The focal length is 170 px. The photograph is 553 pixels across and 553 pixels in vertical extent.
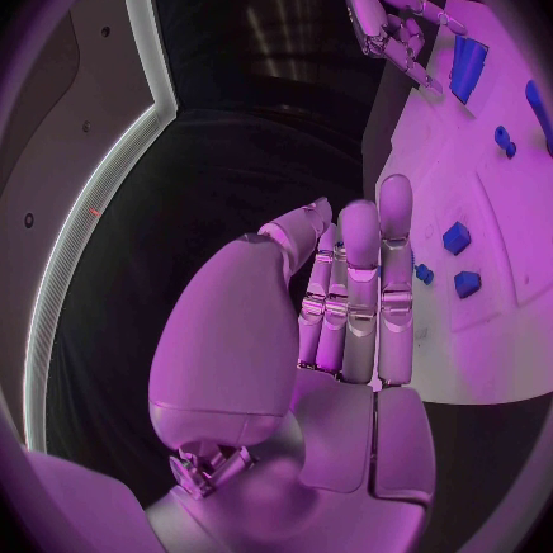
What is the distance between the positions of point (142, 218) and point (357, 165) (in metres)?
1.225

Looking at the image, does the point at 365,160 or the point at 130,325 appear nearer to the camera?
the point at 365,160

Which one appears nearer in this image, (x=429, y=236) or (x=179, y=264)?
(x=429, y=236)

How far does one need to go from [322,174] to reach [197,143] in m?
0.835

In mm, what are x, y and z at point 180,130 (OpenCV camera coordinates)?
(-753, -899, 1044)

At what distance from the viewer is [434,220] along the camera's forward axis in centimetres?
14.6

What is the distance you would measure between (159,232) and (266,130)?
0.787 meters

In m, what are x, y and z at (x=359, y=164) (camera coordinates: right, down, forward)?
(0.453, -0.490, 0.808)

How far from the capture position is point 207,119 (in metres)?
1.032

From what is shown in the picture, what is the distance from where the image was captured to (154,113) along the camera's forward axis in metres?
0.975

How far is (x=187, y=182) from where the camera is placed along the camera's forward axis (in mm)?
864

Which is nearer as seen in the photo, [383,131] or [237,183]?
[383,131]

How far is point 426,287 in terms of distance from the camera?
0.148 m

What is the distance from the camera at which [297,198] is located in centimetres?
78.1

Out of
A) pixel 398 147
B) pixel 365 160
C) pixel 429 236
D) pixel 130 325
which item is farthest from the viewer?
pixel 130 325

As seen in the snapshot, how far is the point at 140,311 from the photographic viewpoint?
2.053ft

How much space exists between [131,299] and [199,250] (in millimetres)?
406

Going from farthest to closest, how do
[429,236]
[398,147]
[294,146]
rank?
[294,146]
[398,147]
[429,236]

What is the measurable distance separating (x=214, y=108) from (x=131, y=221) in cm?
91.9

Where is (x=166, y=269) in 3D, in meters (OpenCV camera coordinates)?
(-0.483, -0.021, 0.680)

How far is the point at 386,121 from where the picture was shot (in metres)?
0.279

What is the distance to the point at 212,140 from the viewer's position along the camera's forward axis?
3.119 ft

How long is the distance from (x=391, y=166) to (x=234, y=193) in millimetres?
720
